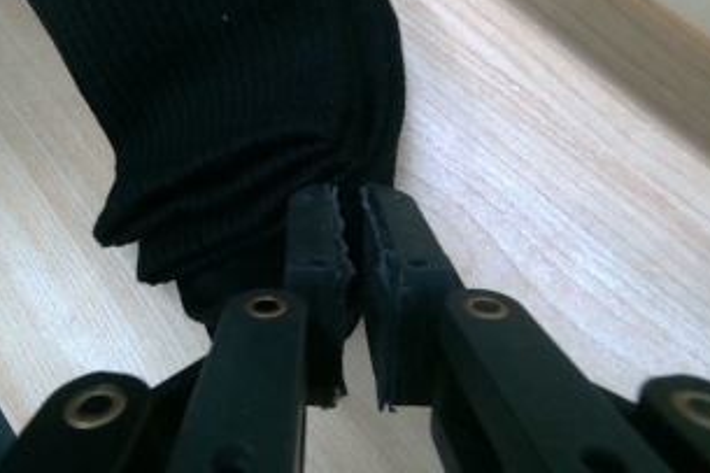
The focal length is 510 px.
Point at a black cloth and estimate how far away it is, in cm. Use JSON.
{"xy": [217, 15], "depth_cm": 11.4}
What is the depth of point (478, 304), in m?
0.066
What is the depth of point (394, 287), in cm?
6.9
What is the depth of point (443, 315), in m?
0.066
